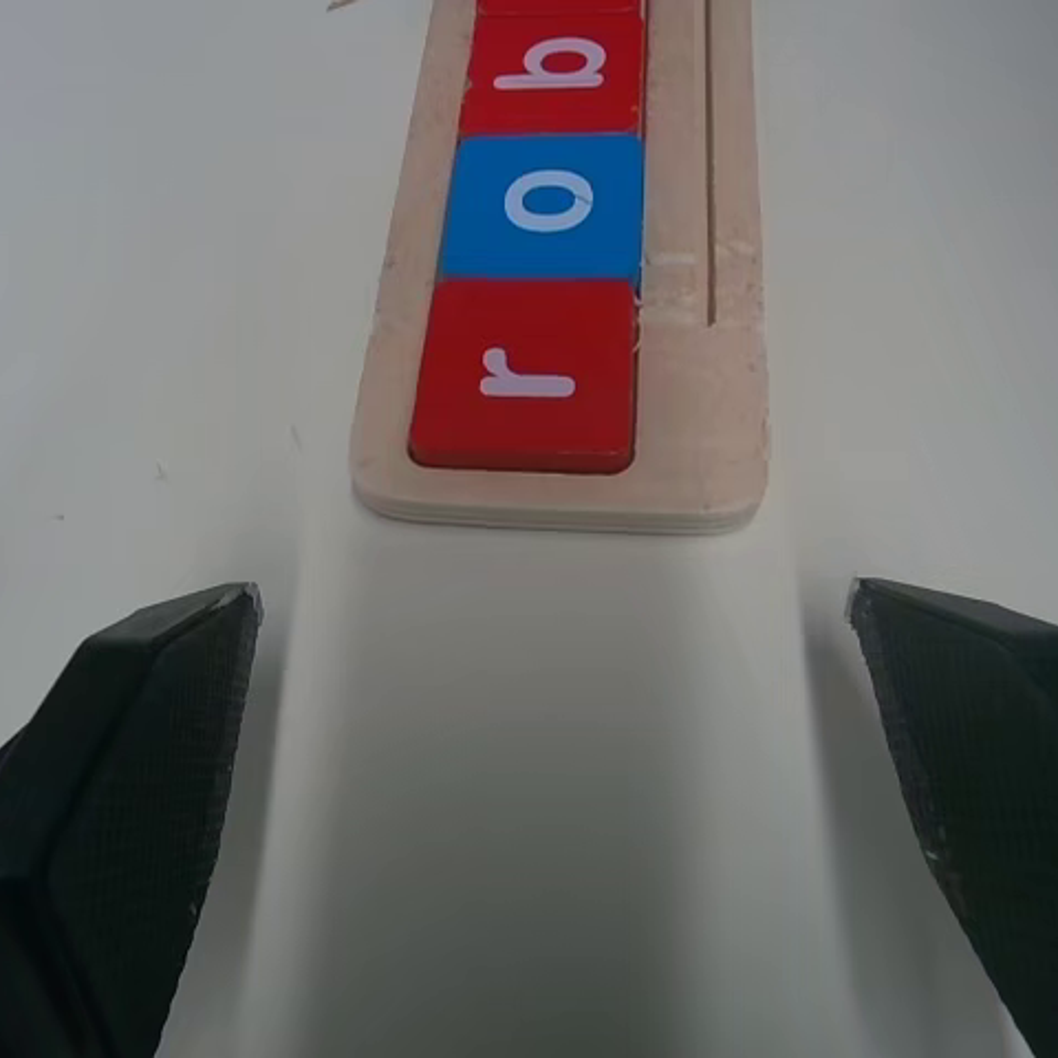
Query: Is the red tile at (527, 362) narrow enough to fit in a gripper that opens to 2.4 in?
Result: Yes.
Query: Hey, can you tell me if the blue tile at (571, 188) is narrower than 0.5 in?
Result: No.
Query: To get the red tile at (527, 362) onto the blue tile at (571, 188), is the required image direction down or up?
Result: Up.
